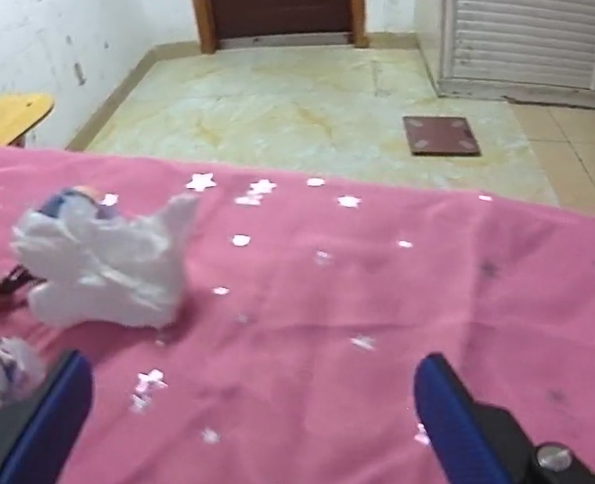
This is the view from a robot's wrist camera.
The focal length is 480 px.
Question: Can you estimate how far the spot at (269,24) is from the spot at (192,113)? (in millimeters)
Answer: 830 mm

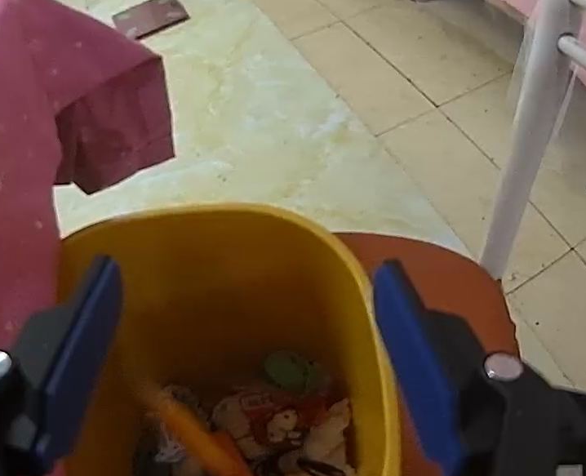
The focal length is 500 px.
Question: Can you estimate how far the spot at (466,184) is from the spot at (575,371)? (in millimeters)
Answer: 474 mm

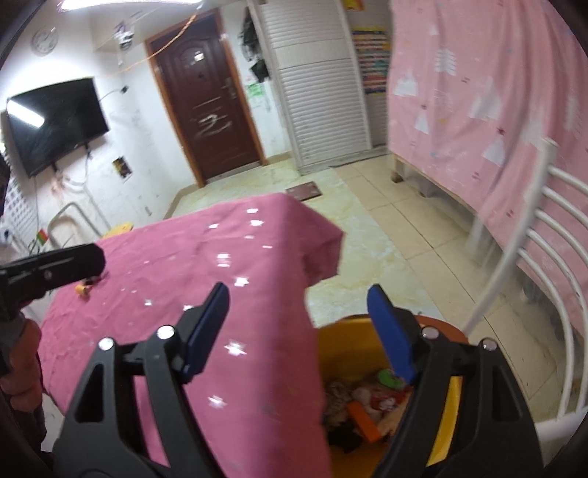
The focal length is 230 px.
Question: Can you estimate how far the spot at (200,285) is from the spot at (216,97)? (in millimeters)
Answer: 2561 mm

